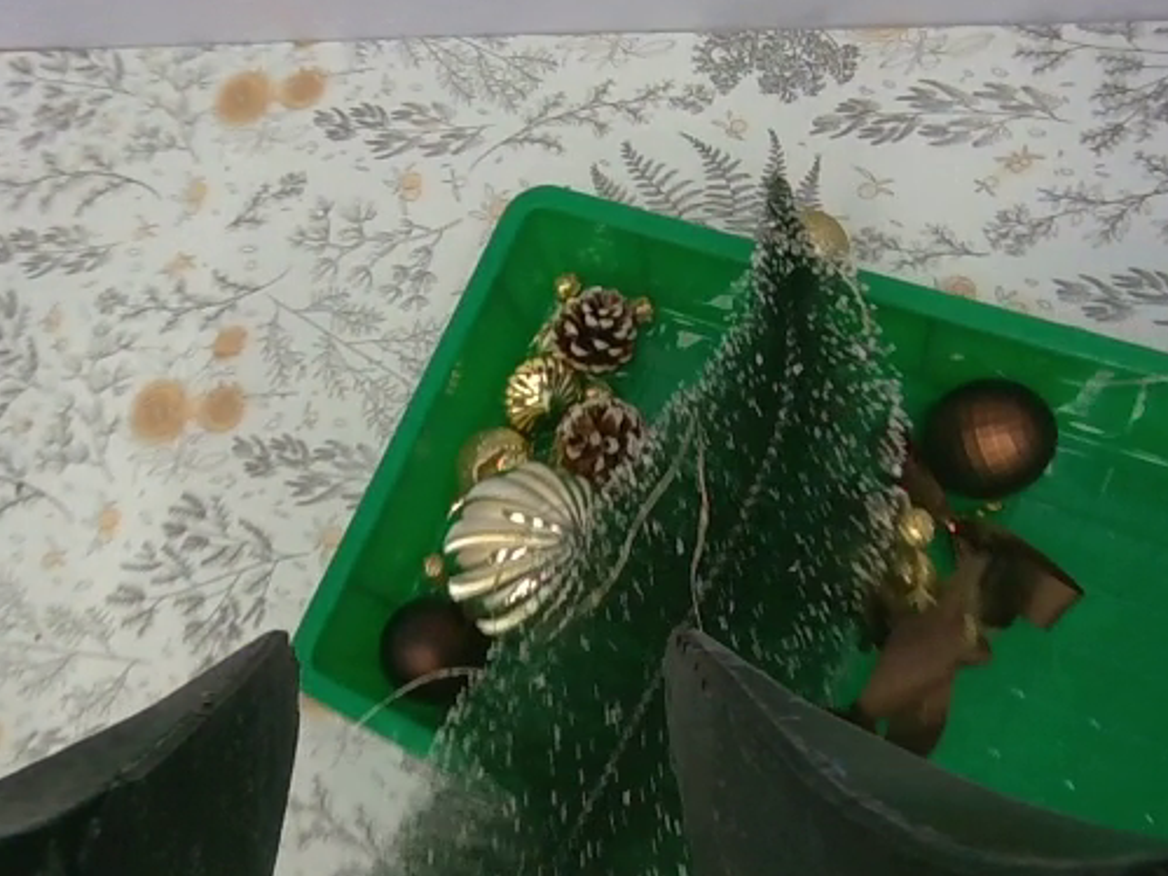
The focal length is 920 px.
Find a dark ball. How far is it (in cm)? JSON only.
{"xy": [988, 441], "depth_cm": 34.9}
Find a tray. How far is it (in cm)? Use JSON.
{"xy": [1094, 717], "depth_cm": 35.0}
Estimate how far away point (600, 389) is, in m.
0.424
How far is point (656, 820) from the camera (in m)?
0.309
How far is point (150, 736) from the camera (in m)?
0.098
